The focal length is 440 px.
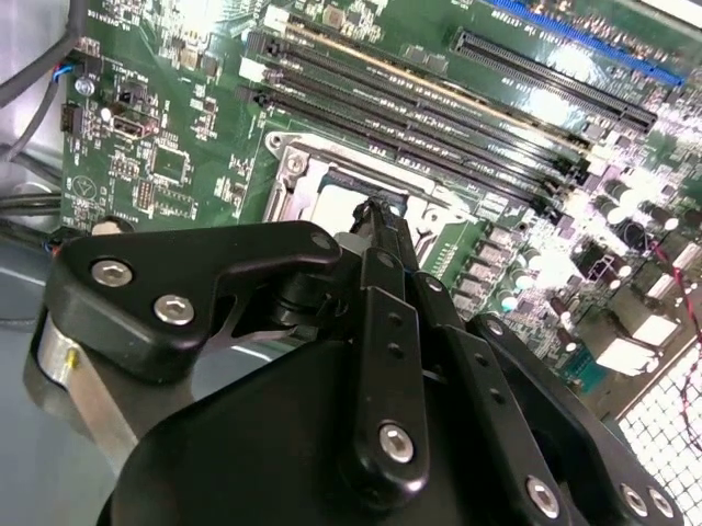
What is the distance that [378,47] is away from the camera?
7.10 inches

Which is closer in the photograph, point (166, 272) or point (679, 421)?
point (166, 272)

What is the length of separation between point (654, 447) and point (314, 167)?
206mm

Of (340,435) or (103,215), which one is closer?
(340,435)

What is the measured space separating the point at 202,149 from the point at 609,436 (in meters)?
0.192

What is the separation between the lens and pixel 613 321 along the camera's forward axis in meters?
0.221

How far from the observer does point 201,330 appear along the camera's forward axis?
0.233 ft

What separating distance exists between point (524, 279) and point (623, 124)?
82 mm

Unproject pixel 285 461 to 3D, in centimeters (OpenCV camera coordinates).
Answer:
(-0.9, 2.9, 6.1)

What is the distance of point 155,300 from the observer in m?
0.071

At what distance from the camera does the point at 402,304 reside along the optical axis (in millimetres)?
100

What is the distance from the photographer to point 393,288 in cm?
10.9

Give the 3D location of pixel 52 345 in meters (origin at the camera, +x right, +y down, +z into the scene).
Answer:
(-0.051, 0.015, 0.073)

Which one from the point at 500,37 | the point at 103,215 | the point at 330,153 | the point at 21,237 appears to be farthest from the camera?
the point at 21,237

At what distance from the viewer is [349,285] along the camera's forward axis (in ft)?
0.371

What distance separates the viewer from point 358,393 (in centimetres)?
6.9

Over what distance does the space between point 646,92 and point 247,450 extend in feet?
0.694

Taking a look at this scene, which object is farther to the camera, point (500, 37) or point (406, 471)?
point (500, 37)

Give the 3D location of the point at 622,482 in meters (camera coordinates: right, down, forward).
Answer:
(0.052, 0.042, 0.082)

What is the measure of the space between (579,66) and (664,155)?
0.060m

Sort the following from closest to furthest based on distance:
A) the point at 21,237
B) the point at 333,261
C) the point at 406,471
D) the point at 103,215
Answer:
the point at 406,471 < the point at 333,261 < the point at 103,215 < the point at 21,237

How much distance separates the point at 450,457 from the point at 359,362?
2.3cm

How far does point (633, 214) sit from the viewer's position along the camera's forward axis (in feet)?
0.687
